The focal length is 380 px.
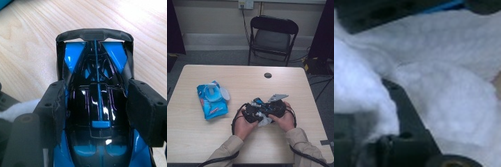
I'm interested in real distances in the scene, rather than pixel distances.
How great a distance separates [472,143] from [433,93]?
1.8 cm

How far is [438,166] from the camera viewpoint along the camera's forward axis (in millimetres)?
66

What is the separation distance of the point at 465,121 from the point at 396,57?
26mm

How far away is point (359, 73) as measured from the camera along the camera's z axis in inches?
2.92

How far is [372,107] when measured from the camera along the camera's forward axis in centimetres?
7.2

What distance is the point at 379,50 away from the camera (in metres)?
0.09

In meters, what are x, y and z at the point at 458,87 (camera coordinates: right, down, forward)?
(0.010, 0.001, 0.108)

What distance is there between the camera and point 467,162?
6.8 cm

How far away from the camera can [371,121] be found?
0.239 feet

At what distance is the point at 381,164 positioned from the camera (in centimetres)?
6.9

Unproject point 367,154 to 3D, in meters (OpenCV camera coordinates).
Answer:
(-0.010, 0.014, 0.074)

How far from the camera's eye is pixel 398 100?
8.1cm

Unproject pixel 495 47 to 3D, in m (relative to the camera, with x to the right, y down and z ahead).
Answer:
(0.022, -0.011, 0.120)

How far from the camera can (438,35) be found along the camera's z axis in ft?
0.35
